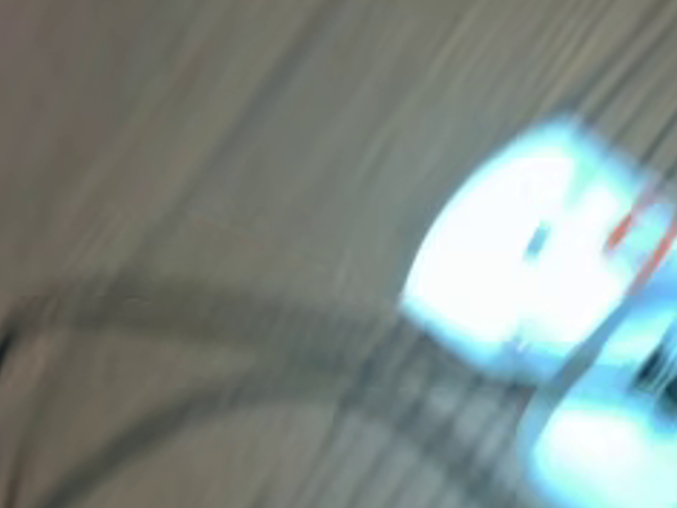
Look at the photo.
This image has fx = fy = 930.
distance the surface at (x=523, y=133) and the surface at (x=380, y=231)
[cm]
5.6

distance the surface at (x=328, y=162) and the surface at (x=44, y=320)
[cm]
11.9

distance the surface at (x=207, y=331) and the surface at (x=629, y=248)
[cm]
14.8

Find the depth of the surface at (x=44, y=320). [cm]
35.2

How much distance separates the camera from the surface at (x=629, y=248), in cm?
25.5

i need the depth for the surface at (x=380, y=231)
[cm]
30.9

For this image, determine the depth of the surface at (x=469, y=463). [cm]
29.2

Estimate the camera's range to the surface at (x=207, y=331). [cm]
32.9

